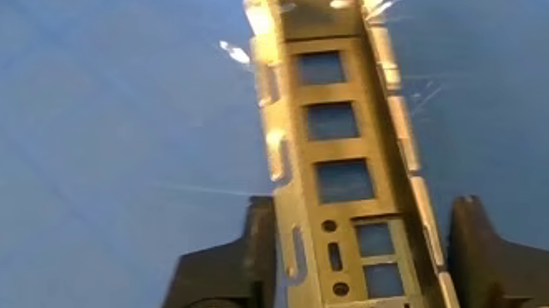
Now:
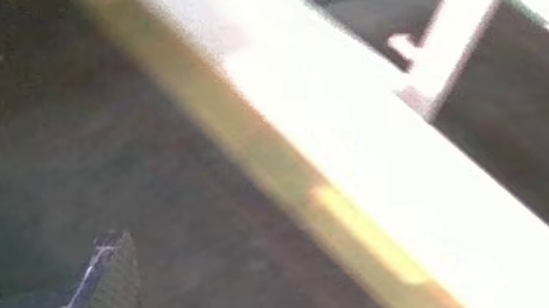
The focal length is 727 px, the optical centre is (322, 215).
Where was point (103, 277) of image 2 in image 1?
moved
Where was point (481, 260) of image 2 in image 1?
out of view
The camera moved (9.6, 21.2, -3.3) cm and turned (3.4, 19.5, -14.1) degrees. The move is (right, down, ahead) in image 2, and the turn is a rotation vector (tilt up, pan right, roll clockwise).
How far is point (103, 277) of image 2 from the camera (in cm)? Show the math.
In image 1: it moved, so can't triangulate
Estimated depth ≈ 13.4 cm
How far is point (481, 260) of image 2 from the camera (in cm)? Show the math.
In image 1: out of view, so can't triangulate
Estimated depth ≈ 45.8 cm
